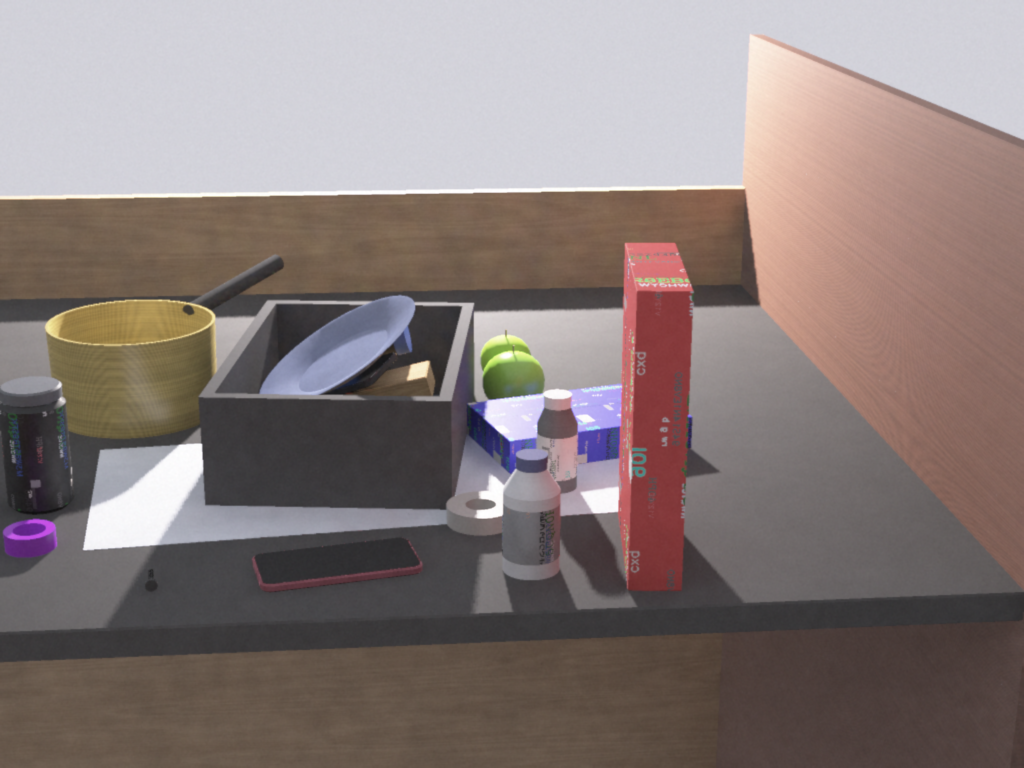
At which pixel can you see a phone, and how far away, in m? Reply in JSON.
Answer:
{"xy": [336, 564], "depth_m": 1.478}

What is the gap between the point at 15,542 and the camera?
1.50 meters

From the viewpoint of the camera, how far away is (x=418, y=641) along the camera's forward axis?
4.597ft

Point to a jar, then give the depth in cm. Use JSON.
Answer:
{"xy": [35, 445], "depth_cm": 158.1}

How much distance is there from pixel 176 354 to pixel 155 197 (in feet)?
2.10

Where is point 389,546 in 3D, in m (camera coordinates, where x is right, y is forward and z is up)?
(-0.119, 1.518, -0.158)

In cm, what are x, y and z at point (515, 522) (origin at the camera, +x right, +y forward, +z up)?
(0.3, 145.2, -12.9)

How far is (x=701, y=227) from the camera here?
2.48 m

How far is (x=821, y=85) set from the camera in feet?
6.72

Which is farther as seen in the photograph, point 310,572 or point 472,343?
point 472,343

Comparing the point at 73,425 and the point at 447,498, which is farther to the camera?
the point at 73,425

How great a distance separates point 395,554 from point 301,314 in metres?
0.54

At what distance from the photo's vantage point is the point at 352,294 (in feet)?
8.04

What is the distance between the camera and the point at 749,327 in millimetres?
2282

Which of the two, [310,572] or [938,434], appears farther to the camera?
[938,434]

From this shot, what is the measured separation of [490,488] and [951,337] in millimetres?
509

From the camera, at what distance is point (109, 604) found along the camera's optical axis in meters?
1.41

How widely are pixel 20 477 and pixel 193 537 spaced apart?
0.644 feet

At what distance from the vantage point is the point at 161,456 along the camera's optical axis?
1.77m
